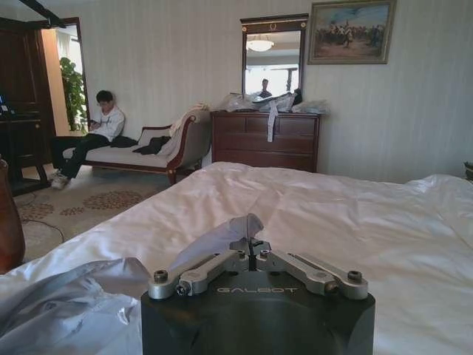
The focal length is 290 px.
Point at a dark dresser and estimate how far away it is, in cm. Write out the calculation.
Pixel: (239, 132)
Opposite edges: (213, 135), (317, 143)
Size in the image = sqrt((317 - 213)^2 + (143 - 135)^2) = 104 px
True size: about 113.6 cm
Distance = focal length * true size / size in the image = 290 * 113.6 / 104 = 316.8 cm
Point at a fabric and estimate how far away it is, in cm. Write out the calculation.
Pixel: (112, 122)
Opposite edges: (102, 134), (115, 106)
Size in the image = sqrt((115 - 102)^2 + (134 - 106)^2) = 31 px
True size: about 45.0 cm
Distance = focal length * true size / size in the image = 290 * 45.0 / 31 = 421.0 cm
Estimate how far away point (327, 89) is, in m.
3.24
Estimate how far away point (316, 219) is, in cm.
95.2
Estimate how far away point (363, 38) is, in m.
3.00
